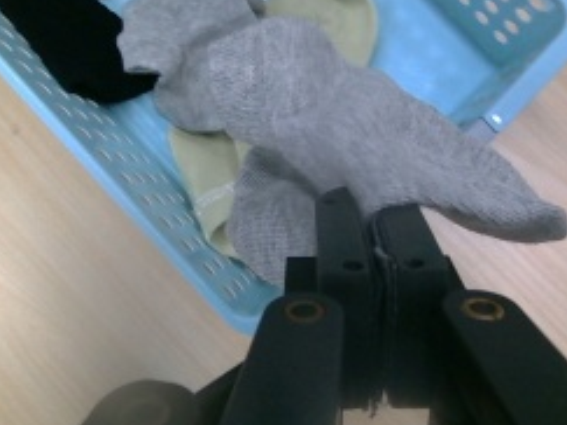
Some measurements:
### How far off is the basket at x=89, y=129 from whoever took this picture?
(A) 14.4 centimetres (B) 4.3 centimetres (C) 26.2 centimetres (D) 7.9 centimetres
(C)

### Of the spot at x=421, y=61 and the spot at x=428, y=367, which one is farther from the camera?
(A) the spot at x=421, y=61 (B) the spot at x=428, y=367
(A)

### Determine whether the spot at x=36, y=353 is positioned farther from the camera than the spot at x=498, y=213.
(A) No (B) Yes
(B)

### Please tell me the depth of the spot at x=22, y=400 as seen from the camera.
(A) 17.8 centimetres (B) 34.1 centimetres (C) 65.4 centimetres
(B)

